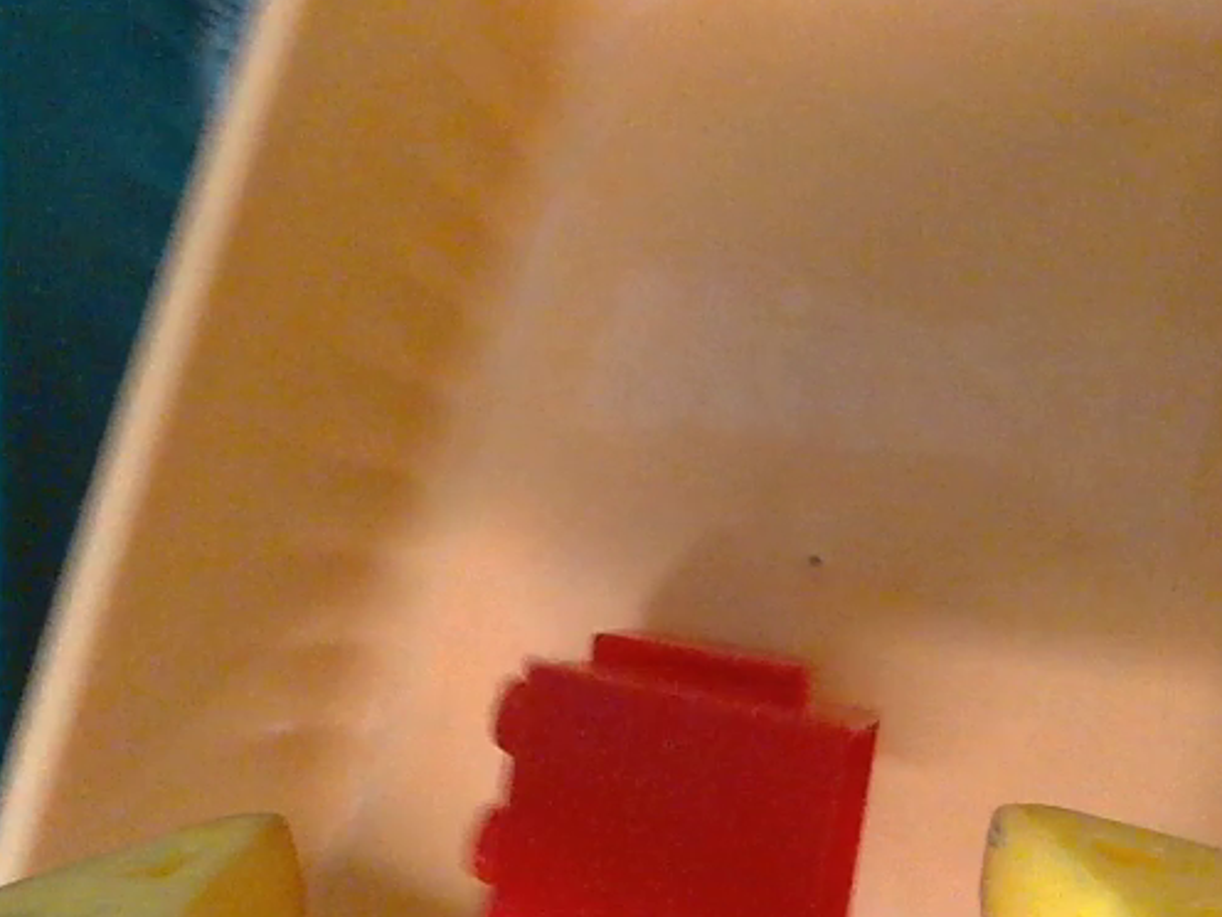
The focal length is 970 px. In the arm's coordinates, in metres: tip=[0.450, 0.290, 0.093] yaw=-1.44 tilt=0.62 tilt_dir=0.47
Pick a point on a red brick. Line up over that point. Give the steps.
Red brick: pixel (676, 854)
Where the gripper would land: (668, 833)
Gap right in the picture ≈ 0.001 m
Gap up in the picture ≈ -0.002 m
Picture right, in the arm's axes = (cos(yaw), sin(yaw)) = (cos(-1.44), sin(-1.44)) = (0.130, -0.991)
Picture up, in the arm's axes = (-sin(yaw), cos(yaw)) = (0.991, 0.130)
Move = gap right * picture right + gap up * picture up = 0.001 * (0.130, -0.991) + (-0.002) * (0.991, 0.130) = (-0.002, -0.001) m
New position = tip + move = (0.450, 0.290) + (-0.002, -0.001) = (0.448, 0.289) m
Length of the move = sqrt((-0.002)^2 + (-0.001)^2) = 0.002 m
Lined up already (within 0.02 m)? 0.002 < 0.02, so yes
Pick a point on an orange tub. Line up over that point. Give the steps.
Orange tub: pixel (572, 274)
Where the gripper would land: (668, 833)
Gap right in the picture ≈ -0.025 m
Gap up in the picture ≈ 0.085 m
Picture right, in the arm's axes = (cos(yaw), sin(yaw)) = (cos(-1.44), sin(-1.44)) = (0.130, -0.991)
Picture up, in the arm's axes = (-sin(yaw), cos(yaw)) = (0.991, 0.130)
Move = gap right * picture right + gap up * picture up = -0.025 * (0.130, -0.991) + 0.085 * (0.991, 0.130) = (0.081, 0.036) m
New position = tip + move = (0.450, 0.290) + (0.081, 0.036) = (0.531, 0.326) m
Length of the move = sqrt(0.081^2 + 0.036^2) = 0.089 m
Lined up already (within 0.02 m)? 0.089 >= 0.02, so no
